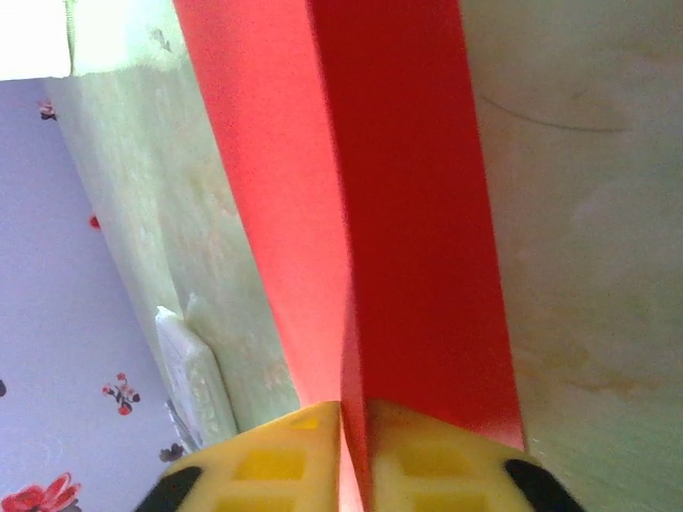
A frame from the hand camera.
- How much more distant than point 324,262 is point 53,354 (inches)? Digits only.
= 20.2
- Tell me how far into the scene point 145,28 sits, measured from the camera. In inches, please. Digits only.
= 6.7
- Next: point 521,316 or point 598,26, which is closer to the camera?
= point 598,26
- What depth does the camera see point 102,128 at (inches)? Digits only.
= 12.5
- Distance of point 426,315 from the lens (inches)? Digits only.
= 2.9
- How far is it from point 598,26 over to point 426,315 (inches)? Digits only.
= 1.9
